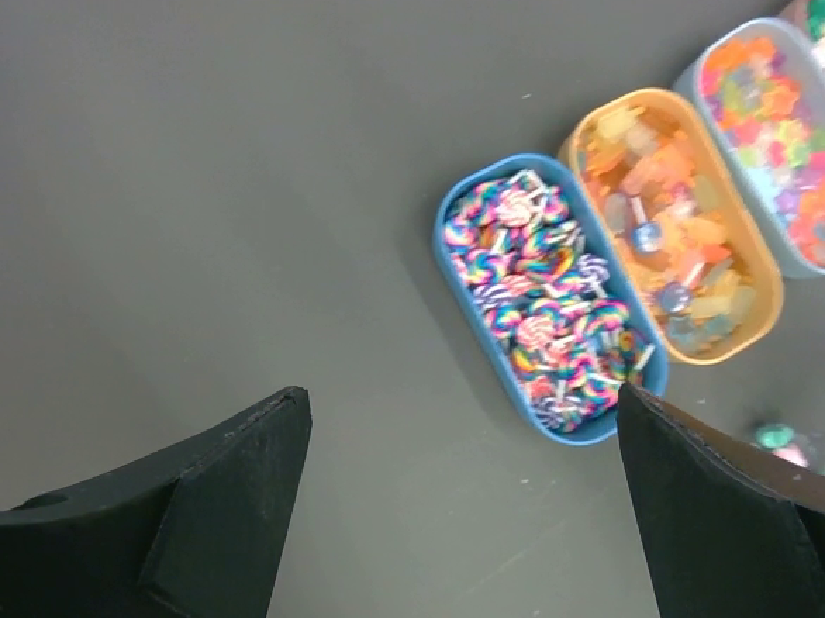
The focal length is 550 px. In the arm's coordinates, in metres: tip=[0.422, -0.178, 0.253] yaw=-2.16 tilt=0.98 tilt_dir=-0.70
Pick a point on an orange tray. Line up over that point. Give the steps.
Orange tray: pixel (668, 109)
Spot straight below the gripper: (408, 390)
Error right in the image ~ 0.178 m
Error up in the image ~ 0.197 m
Image right, in the arm's axes = (cos(yaw), sin(yaw)) = (cos(-2.16), sin(-2.16)) = (-0.556, -0.831)
Image up, in the arm's axes = (-sin(yaw), cos(yaw)) = (0.831, -0.556)
Move = error right * image right + error up * image up = 0.178 * (-0.556, -0.831) + 0.197 * (0.831, -0.556) = (0.065, -0.257) m
New position = tip + move = (0.422, -0.178) + (0.065, -0.257) = (0.487, -0.435) m
Distance to move = sqrt(0.065**2 + (-0.257)**2) = 0.265 m
Lined up to begin with (within 0.02 m)? 0.265 >= 0.02, so no
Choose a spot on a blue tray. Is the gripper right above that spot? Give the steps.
Blue tray: pixel (593, 432)
Spot straight below the gripper: (408, 390)
Error right in the image ~ 0.121 m
Error up in the image ~ -0.028 m
Image right, in the arm's axes = (cos(yaw), sin(yaw)) = (cos(-2.16), sin(-2.16)) = (-0.556, -0.831)
Image up, in the arm's axes = (-sin(yaw), cos(yaw)) = (0.831, -0.556)
Move = error right * image right + error up * image up = 0.121 * (-0.556, -0.831) + (-0.028) * (0.831, -0.556) = (-0.091, -0.085) m
New position = tip + move = (0.422, -0.178) + (-0.091, -0.085) = (0.331, -0.263) m
Distance to move = sqrt((-0.091)**2 + (-0.085)**2) = 0.125 m
Lined up (within 0.02 m)? 0.125 >= 0.02, so no
